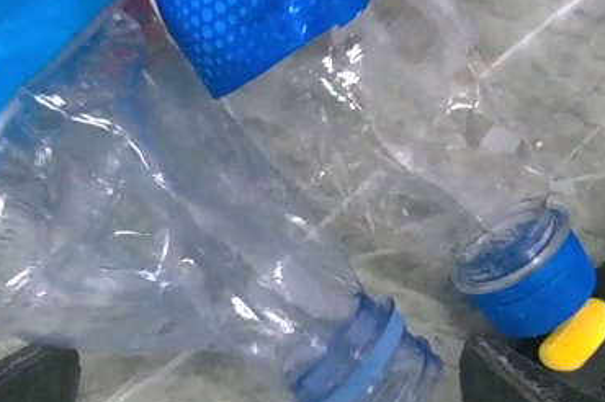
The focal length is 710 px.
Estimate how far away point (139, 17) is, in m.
0.145
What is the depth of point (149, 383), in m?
0.176
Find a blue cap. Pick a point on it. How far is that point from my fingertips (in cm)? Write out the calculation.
Where the fingertips would meet: pixel (268, 354), depth ≈ 14.9 cm
Blue cap: pixel (525, 304), depth ≈ 17.4 cm
Ahead = object depth - fingertip depth = 17.4 - 14.9 = 2.5 cm
Right of the fingertips ≈ 6.2 cm
Down from the fingertips ≈ -0.9 cm
Total distance = √(ahead² + right² + down²) = √(2.5² + 6.2² + (-0.9)²) = 6.7 cm
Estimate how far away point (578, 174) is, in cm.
20.1
